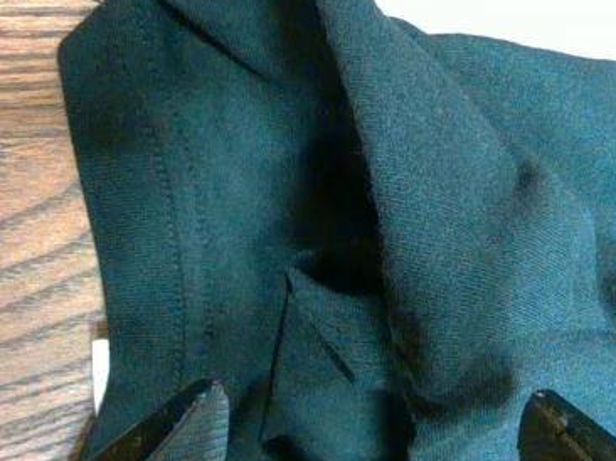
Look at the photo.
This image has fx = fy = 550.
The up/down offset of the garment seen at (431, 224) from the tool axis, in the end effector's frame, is 0.015 meters up.
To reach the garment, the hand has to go right.
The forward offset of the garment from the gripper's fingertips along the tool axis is 0.043 meters.
